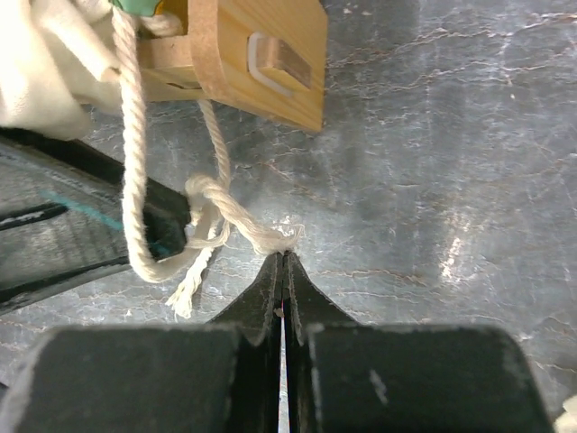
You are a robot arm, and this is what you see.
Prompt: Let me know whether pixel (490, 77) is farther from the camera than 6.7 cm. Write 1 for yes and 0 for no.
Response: 1

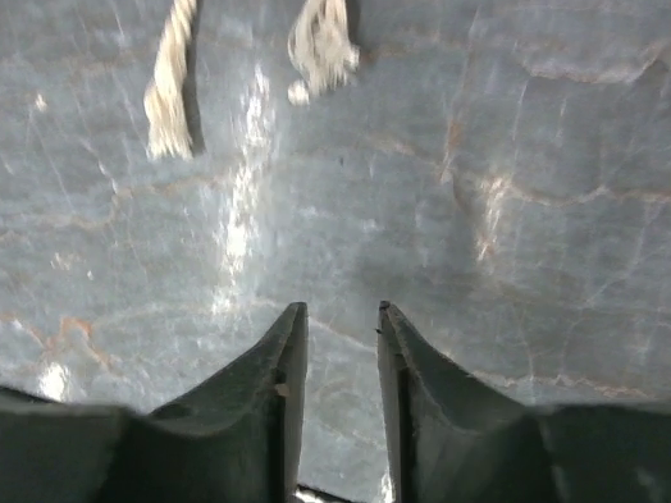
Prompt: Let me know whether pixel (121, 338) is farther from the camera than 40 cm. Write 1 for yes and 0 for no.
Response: 0

